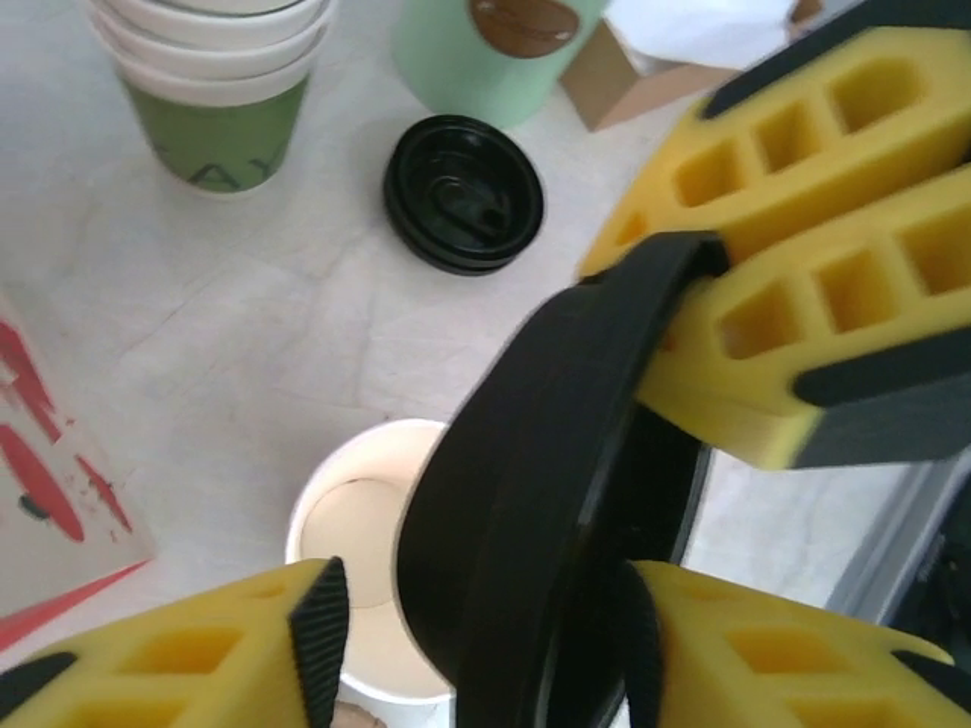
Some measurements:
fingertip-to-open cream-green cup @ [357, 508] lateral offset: left by 0.060m
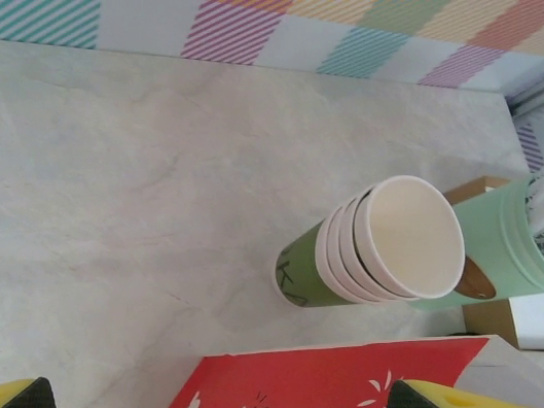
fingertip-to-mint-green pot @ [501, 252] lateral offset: right by 0.245m
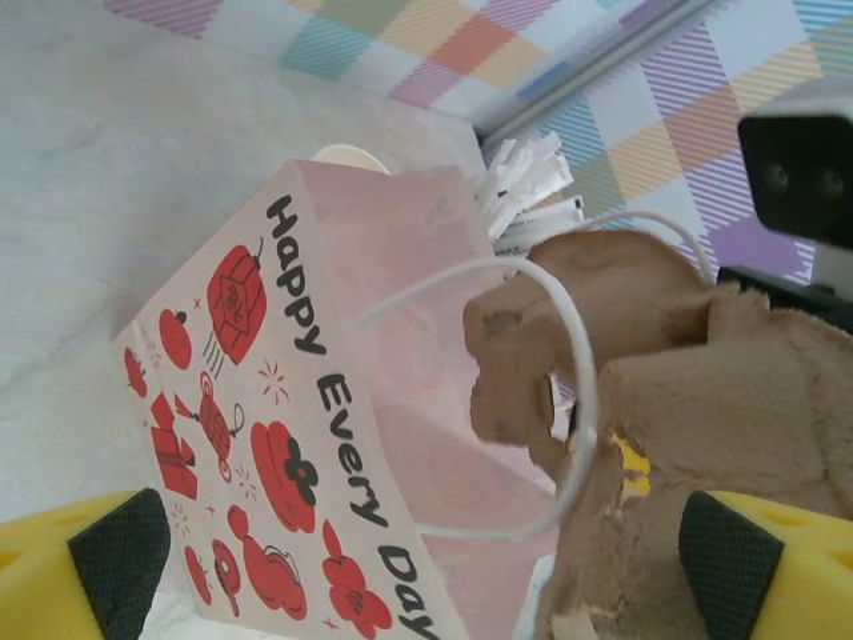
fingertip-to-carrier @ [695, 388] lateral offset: right by 0.065m
